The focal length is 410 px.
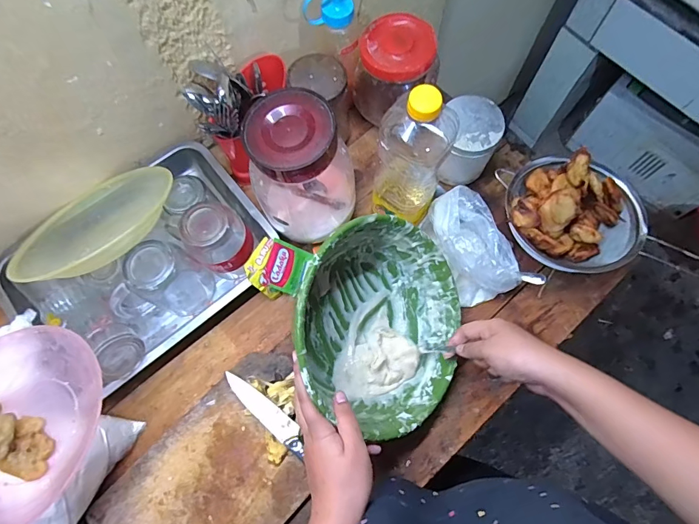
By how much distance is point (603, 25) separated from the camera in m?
1.042

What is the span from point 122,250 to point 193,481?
294mm

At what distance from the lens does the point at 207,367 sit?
22.14 inches

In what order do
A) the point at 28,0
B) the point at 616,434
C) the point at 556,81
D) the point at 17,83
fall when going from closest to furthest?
the point at 616,434 < the point at 28,0 < the point at 17,83 < the point at 556,81

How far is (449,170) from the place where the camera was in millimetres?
614

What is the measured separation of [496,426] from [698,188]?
941 millimetres

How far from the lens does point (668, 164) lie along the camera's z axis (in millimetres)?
1262

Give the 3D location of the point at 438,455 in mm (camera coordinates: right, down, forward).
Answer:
(111, 240, 514)

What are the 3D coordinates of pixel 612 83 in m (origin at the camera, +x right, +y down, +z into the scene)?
(0.751, -0.508, 1.181)

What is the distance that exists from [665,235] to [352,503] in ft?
5.144

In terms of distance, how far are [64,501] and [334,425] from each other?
1.033 feet

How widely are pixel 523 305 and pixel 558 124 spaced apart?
1.109 metres

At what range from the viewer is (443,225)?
53.4 cm

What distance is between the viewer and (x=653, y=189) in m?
1.375

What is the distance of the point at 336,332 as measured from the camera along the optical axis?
512mm

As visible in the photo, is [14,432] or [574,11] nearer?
[14,432]

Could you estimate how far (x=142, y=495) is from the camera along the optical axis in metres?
0.497

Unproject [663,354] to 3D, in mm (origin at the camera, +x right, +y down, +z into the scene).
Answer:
(962, 284, 1268)

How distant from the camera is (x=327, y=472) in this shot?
377 mm

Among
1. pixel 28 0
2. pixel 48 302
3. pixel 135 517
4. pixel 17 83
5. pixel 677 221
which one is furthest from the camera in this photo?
pixel 677 221

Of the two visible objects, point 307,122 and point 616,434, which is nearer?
point 616,434

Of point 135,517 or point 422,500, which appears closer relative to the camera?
point 422,500

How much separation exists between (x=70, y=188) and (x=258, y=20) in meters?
0.351
